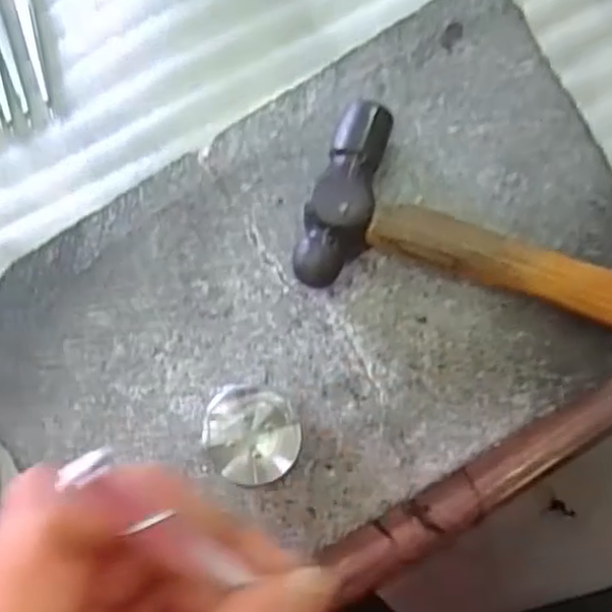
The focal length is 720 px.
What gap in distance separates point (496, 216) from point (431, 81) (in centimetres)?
5.5

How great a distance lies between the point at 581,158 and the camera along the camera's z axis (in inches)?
11.06

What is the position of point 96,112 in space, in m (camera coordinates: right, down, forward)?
(-0.095, -0.087, 0.331)

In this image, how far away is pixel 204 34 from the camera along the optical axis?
0.335 m

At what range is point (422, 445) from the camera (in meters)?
0.262

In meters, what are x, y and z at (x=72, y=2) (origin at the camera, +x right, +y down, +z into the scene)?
(-0.107, -0.137, 0.339)

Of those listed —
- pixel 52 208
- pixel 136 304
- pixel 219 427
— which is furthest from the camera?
pixel 52 208

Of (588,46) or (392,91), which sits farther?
(588,46)

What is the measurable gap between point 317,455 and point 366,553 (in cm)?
7.8

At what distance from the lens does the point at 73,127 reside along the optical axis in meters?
0.331

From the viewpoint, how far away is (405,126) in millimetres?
280

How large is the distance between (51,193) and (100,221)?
0.071 meters

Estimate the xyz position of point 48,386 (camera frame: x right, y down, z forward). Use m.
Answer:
(-0.096, 0.030, 0.257)

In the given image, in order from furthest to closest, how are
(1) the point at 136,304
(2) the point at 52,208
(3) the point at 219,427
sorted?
(2) the point at 52,208
(1) the point at 136,304
(3) the point at 219,427

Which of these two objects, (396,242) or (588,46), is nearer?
(396,242)

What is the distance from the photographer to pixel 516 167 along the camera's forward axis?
280mm

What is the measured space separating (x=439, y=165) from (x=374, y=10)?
10.7 centimetres

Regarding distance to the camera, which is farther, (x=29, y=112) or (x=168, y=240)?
(x=29, y=112)

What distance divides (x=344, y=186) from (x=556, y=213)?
3.20 inches

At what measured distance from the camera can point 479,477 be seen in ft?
1.043

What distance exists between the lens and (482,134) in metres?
0.282

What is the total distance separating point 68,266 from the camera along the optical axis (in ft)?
0.870

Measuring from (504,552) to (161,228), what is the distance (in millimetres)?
251
